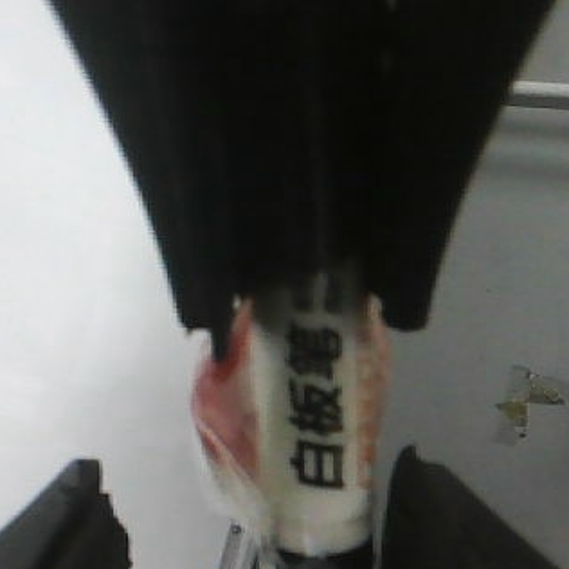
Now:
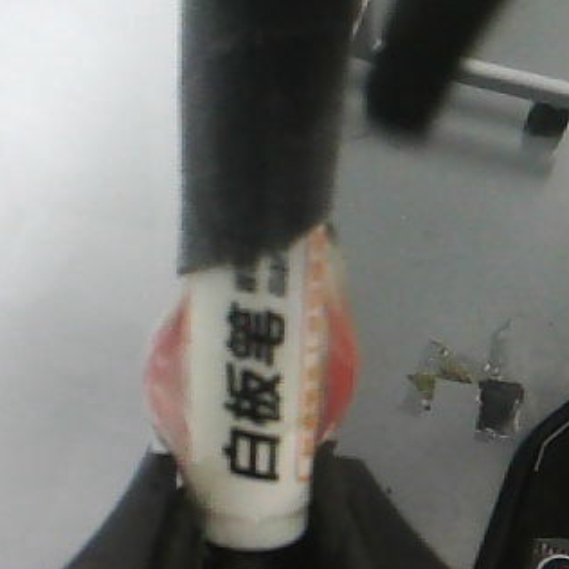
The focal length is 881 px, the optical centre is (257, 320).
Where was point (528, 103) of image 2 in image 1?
out of view
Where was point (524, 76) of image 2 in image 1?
[568, 88]
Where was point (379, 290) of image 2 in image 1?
[453, 323]
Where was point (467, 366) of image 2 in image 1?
[556, 387]
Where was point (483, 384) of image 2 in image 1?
out of view
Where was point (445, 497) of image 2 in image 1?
[556, 525]
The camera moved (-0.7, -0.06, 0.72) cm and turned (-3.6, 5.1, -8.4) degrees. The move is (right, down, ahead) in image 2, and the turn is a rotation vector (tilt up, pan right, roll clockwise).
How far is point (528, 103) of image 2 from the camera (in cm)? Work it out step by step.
In image 1: out of view, so can't triangulate
Depth ≈ 138.2 cm
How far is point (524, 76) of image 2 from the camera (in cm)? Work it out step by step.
In image 1: (568, 88)
Lens distortion: small
Corrected for the turn = (568, 88) rotated by (3.6, -5.1, 8.4) degrees = (521, 78)
Shift in x = 521 - 524 = -3 px, too small to triangulate
Depth ≈ 132.0 cm
